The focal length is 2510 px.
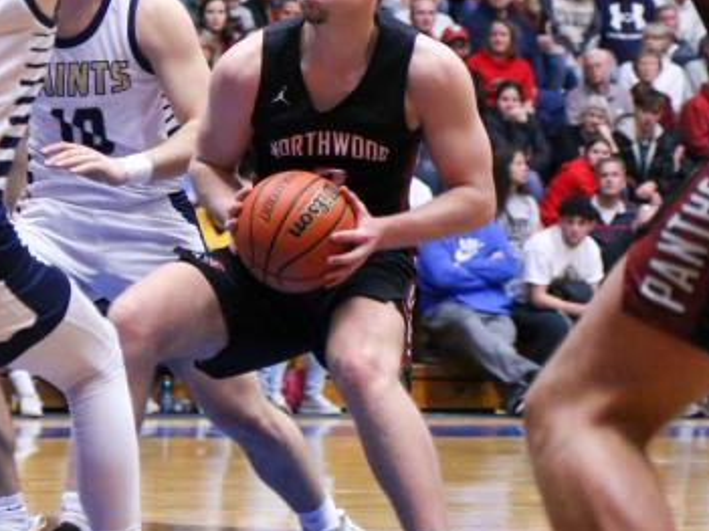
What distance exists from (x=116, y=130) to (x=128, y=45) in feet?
0.89

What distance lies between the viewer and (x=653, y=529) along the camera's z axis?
3782mm

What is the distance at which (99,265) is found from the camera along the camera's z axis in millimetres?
7169

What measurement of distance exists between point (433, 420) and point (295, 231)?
9.97 meters

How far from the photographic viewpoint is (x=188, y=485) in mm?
10648

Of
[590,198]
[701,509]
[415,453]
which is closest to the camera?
[415,453]

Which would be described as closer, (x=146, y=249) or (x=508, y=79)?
(x=146, y=249)

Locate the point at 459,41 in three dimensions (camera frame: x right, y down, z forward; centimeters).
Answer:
(77, -165, 1848)

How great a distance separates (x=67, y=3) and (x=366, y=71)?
0.90 meters

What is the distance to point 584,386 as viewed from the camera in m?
3.87

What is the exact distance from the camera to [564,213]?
17514 millimetres

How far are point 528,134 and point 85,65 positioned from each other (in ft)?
38.6

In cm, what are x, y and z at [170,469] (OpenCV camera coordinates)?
(-84, 93, 1153)

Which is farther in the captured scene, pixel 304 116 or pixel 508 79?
pixel 508 79

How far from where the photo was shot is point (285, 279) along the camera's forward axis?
6416mm

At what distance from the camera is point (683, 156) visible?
19164 millimetres

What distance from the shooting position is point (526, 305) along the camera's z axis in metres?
17.6

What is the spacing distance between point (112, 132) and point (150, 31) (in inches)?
13.7

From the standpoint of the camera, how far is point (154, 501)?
9.79 m

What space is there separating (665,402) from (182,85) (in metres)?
3.22

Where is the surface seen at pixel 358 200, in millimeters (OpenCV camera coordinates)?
(10, -169, 6564)

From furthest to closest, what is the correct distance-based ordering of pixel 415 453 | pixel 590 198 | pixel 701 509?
pixel 590 198 → pixel 701 509 → pixel 415 453
